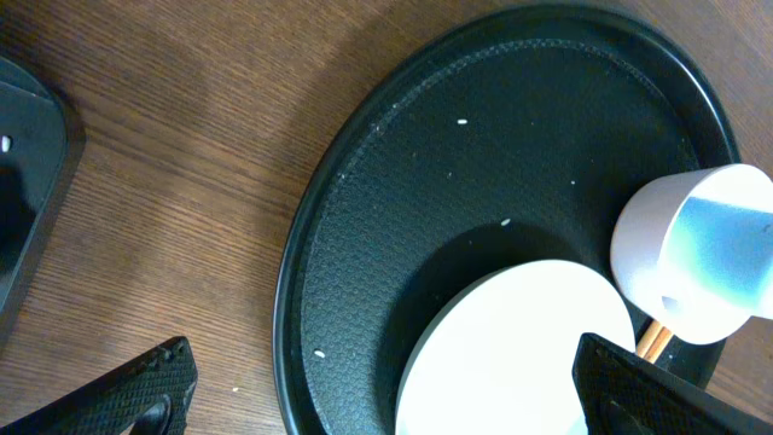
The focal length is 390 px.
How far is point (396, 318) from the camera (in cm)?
23.5
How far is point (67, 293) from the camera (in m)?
0.177
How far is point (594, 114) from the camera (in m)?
0.262
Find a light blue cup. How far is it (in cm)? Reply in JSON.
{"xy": [709, 242], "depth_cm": 23.0}
